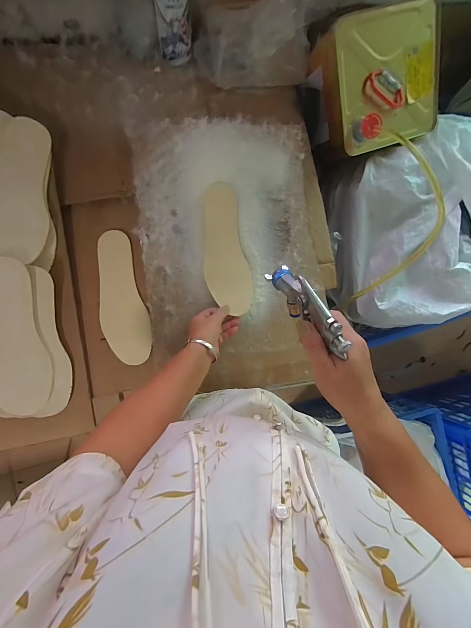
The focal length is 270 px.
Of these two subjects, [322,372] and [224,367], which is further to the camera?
[224,367]

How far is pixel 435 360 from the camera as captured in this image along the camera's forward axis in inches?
56.14

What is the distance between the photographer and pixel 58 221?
506 mm

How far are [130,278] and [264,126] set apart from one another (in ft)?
1.39

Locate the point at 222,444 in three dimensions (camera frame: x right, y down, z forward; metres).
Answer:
(-0.013, 0.132, 0.271)

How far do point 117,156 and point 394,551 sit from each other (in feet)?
2.29

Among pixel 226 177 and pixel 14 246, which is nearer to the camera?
pixel 14 246

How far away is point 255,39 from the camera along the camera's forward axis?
573mm

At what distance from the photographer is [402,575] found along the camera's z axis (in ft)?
0.59

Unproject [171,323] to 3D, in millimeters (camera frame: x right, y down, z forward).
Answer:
(-130, 19, 546)

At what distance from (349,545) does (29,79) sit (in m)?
0.89

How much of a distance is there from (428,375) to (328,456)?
5.006 ft

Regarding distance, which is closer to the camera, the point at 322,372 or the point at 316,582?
the point at 316,582

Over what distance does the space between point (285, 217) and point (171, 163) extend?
25.6 cm

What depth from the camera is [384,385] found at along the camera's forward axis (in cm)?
148.0

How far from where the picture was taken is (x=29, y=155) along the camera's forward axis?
1.595ft

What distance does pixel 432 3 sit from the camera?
1.773 feet

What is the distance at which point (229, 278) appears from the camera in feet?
1.82

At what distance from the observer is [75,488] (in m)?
0.25

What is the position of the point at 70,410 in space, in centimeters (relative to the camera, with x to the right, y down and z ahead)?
(-31.9, 18.6, 51.9)

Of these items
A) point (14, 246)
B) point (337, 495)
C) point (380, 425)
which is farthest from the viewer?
point (14, 246)

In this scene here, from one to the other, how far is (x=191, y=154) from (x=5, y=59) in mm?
420

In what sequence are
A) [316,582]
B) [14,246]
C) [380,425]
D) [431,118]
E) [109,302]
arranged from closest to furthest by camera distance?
[316,582] < [380,425] < [14,246] < [109,302] < [431,118]
